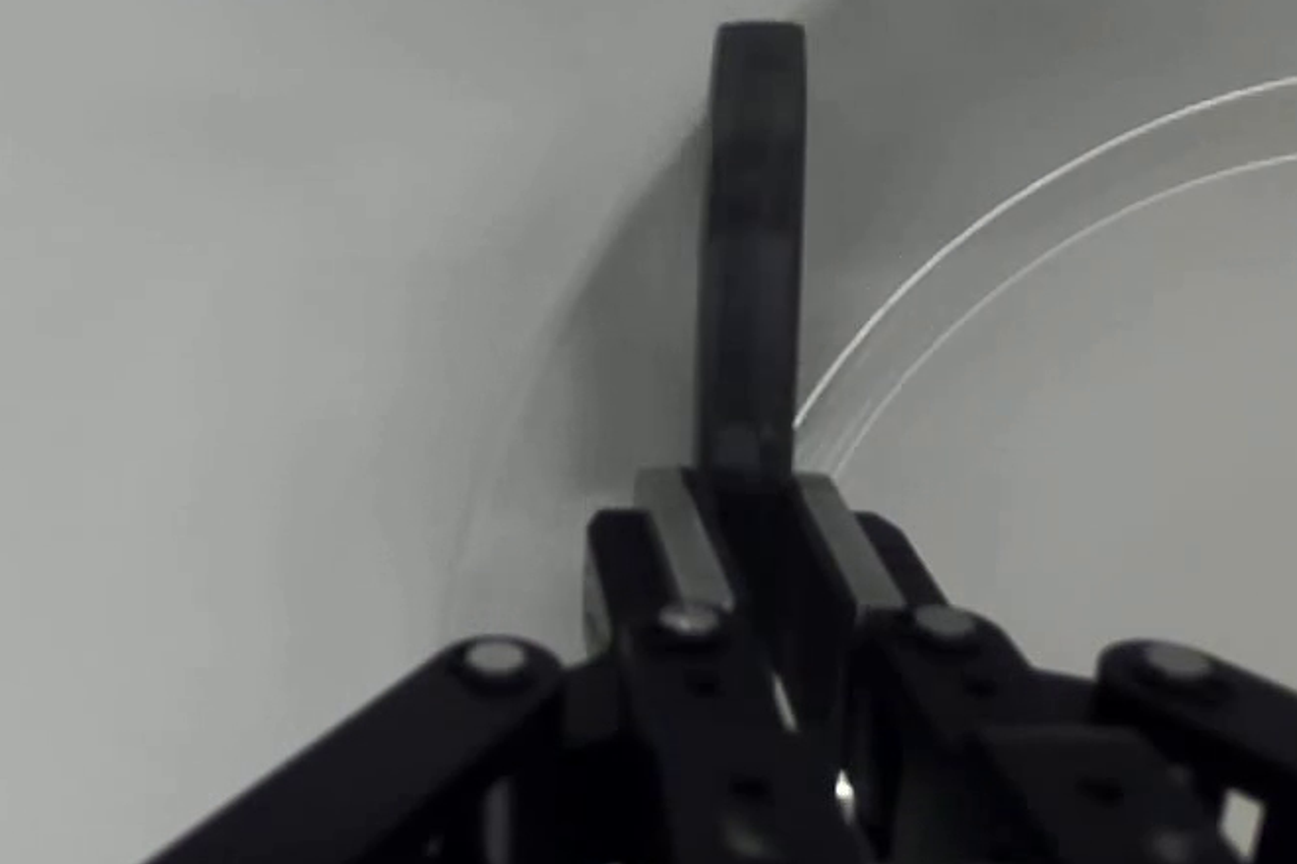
Guess the length of the dark handle at (754,225).
1. 100 millimetres
2. 56 millimetres
-> 2
Quick check: width of the dark handle at (754,225)?
-> 12 millimetres
what depth is the dark handle at (754,225) at
1. 109 millimetres
2. 162 millimetres
3. 359 millimetres
4. 241 millimetres
-> 2
